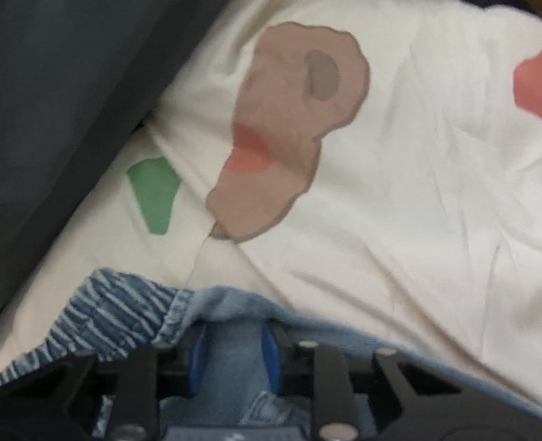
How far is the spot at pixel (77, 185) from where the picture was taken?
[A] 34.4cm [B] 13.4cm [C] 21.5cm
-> [C]
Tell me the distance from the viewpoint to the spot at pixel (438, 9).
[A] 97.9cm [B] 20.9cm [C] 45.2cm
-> [B]
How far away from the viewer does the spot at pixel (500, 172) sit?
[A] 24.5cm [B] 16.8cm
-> [B]
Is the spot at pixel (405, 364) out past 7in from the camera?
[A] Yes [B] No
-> [B]
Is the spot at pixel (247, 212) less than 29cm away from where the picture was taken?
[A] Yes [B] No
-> [A]
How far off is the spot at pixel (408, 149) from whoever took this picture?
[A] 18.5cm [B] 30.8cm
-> [A]
